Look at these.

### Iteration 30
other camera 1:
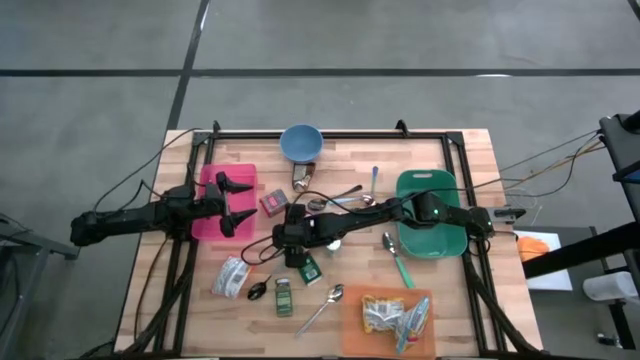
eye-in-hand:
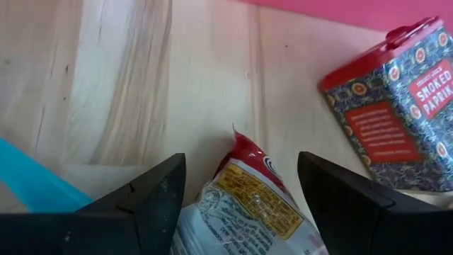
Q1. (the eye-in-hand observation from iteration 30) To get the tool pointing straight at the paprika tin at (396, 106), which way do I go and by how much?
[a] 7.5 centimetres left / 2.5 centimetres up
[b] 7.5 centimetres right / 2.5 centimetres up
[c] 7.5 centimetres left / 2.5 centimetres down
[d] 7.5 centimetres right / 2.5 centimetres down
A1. [b] 7.5 centimetres right / 2.5 centimetres up

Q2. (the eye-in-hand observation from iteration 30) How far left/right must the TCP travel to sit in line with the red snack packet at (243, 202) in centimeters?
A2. 0.4 centimetres left


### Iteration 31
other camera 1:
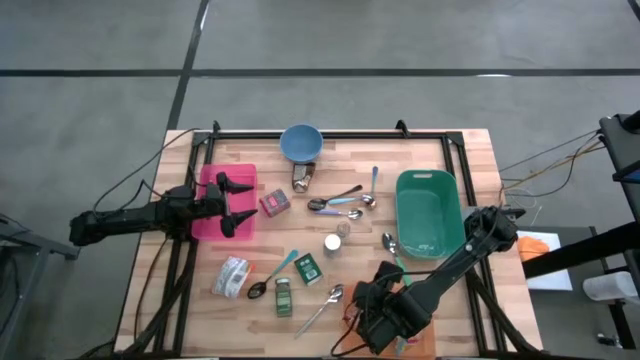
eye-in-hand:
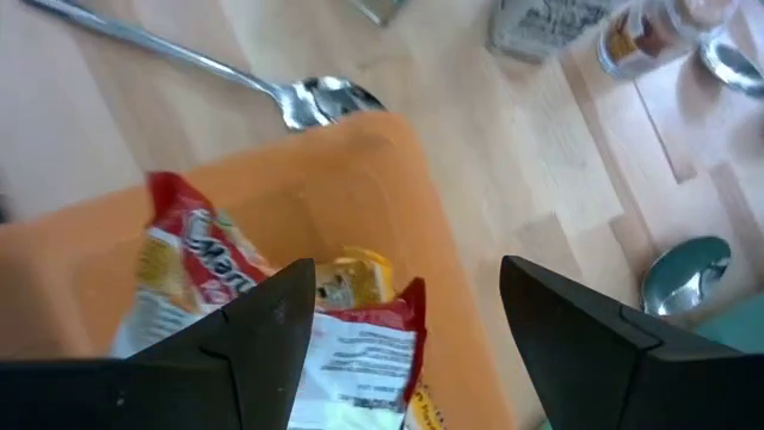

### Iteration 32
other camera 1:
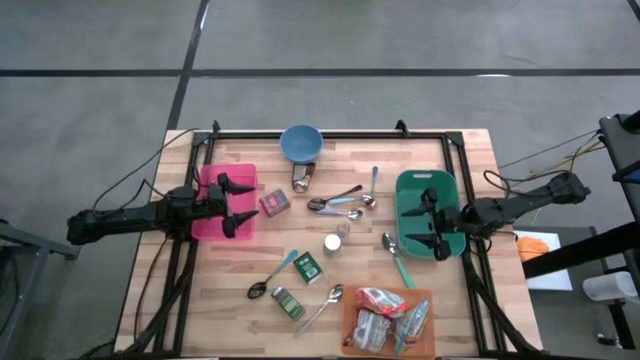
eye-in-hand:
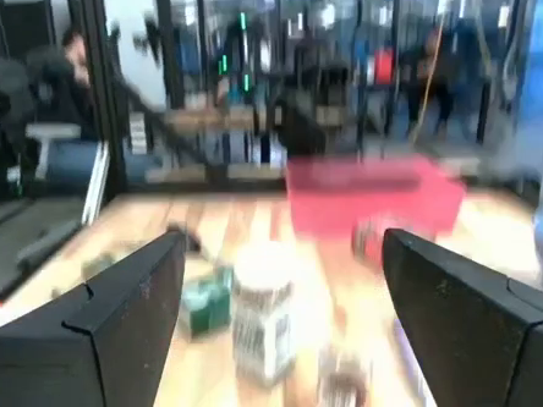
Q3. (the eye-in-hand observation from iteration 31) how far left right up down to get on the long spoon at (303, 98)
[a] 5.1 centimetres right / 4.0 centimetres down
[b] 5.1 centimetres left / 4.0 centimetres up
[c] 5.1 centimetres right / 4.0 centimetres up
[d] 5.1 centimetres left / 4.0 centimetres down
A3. [b] 5.1 centimetres left / 4.0 centimetres up

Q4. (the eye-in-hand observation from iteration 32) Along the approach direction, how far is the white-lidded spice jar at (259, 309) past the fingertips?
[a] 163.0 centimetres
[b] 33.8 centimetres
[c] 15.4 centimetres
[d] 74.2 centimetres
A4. [c] 15.4 centimetres

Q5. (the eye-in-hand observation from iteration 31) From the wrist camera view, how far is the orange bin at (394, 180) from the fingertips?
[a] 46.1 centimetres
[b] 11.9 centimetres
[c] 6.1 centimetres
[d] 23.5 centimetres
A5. [b] 11.9 centimetres

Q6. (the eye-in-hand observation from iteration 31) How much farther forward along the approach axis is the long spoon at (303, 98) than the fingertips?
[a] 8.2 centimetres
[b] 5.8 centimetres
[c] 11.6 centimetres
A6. [c] 11.6 centimetres

